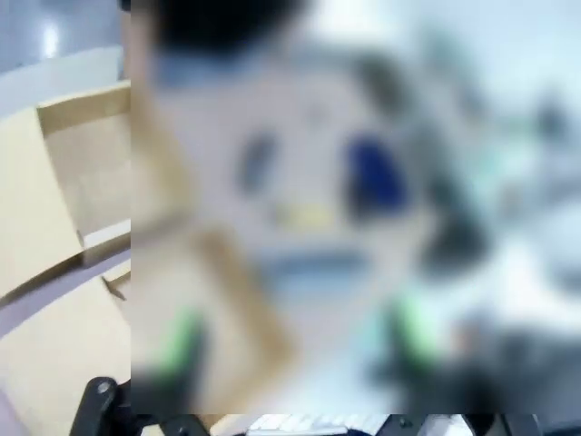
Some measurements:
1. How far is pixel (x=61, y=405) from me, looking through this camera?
~0.273 m
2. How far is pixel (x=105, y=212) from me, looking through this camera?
~0.446 m
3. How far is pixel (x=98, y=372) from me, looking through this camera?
~0.306 m
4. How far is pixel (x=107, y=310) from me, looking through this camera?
~0.333 m
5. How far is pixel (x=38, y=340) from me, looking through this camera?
~0.286 m
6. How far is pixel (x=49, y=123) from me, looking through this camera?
~0.394 m
